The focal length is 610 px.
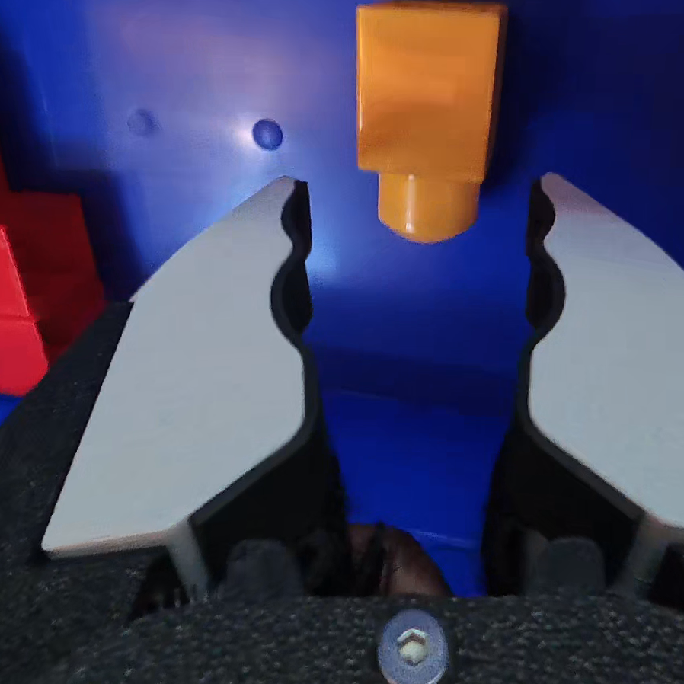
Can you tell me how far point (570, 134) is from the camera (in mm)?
151

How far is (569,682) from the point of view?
2.05 inches

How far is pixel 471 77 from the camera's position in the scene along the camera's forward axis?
0.12 m

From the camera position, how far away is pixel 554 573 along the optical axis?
0.201 ft

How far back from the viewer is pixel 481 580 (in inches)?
6.63

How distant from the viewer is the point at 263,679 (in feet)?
0.18

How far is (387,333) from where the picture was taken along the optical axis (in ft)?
0.68

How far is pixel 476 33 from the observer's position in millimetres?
114

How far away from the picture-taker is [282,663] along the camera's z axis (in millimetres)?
56
